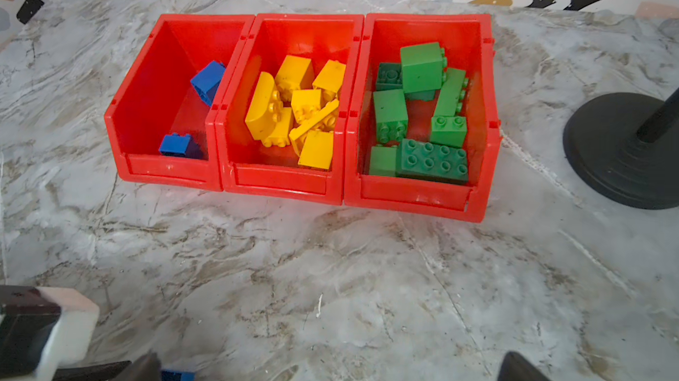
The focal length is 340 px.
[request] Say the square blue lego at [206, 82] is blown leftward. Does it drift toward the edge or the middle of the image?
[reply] the edge
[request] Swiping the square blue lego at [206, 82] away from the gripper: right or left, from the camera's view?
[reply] left
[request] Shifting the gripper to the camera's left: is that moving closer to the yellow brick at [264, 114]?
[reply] yes
